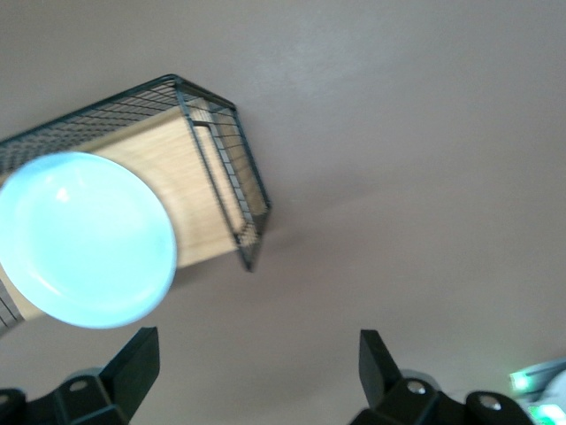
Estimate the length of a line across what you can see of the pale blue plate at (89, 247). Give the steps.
True span ~ 18.7 cm
Opposite edges: (87, 154), (87, 327)
Apparent span = 327 - 154 = 173 px
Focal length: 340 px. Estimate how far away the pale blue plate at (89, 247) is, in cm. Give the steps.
Distance from the camera = focal length * true span / apparent span = 340 * 18.7 / 173 = 36.8 cm
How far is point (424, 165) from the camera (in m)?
0.49
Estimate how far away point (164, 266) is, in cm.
35.4
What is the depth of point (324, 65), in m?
0.46
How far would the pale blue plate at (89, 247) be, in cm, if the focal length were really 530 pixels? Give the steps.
Distance from the camera = focal length * true span / apparent span = 530 * 18.7 / 173 = 57.3 cm
